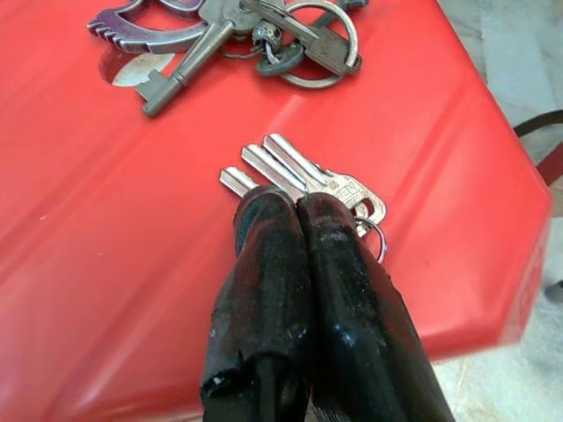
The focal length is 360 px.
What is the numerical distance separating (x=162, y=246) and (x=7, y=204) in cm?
5.7

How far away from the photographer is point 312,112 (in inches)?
4.85

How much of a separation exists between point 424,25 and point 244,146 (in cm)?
8.9

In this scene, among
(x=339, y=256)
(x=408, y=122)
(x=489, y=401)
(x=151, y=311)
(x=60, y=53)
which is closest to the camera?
(x=339, y=256)

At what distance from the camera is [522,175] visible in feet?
0.361

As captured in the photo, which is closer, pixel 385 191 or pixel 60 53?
pixel 385 191

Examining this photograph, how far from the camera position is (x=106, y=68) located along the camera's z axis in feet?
0.455

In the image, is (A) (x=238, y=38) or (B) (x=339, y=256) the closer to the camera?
(B) (x=339, y=256)

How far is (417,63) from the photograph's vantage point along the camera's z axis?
130mm

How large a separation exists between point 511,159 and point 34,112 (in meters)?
0.168

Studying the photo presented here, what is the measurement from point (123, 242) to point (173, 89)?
57mm

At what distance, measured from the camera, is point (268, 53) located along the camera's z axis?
0.410ft

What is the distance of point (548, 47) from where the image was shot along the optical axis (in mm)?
725

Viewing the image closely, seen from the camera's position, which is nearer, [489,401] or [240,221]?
[240,221]

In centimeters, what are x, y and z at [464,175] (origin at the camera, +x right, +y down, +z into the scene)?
(5.9, -0.9, 11.1)

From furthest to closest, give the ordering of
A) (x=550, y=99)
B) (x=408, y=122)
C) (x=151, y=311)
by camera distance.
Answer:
(x=550, y=99) > (x=408, y=122) > (x=151, y=311)

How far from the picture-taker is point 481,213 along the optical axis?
0.348ft

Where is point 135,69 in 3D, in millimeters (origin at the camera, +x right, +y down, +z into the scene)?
(-56, -53, 138)

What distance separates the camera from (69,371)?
9.7 centimetres

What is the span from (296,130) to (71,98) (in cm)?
8.6

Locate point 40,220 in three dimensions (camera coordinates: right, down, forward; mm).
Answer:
(-76, 5, 112)

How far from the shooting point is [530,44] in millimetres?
730
